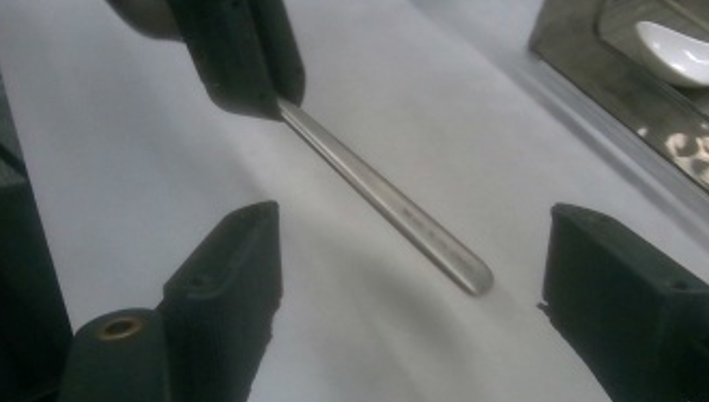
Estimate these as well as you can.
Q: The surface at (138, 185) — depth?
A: 0.20 m
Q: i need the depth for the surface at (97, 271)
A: 0.18 m
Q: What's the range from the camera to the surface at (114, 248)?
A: 0.19 m
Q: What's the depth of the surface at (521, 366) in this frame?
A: 0.16 m
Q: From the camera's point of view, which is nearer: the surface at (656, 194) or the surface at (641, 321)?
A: the surface at (641, 321)
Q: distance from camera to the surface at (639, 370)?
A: 0.07 m
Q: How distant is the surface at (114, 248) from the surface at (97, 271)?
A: 0.01 m
